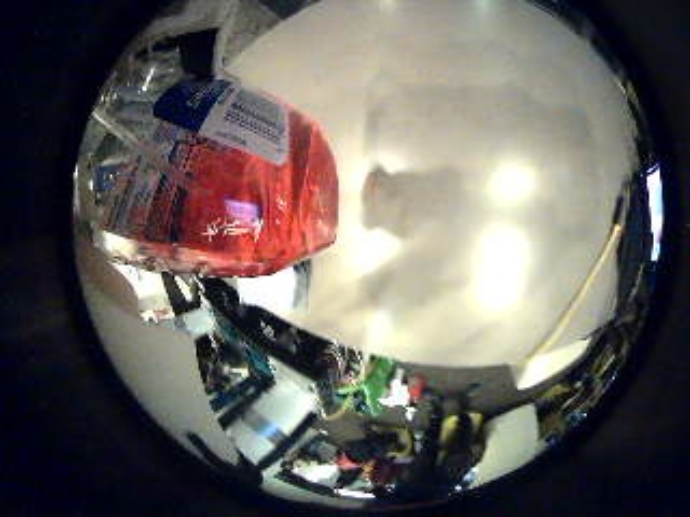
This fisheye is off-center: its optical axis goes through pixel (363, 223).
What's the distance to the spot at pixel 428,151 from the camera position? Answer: ~19.2cm
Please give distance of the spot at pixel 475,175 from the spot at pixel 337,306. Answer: ~27.9cm
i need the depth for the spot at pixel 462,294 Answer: ~17.9cm
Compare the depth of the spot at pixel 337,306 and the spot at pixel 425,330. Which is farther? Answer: The spot at pixel 337,306
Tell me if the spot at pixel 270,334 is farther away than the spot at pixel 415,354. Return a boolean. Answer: True
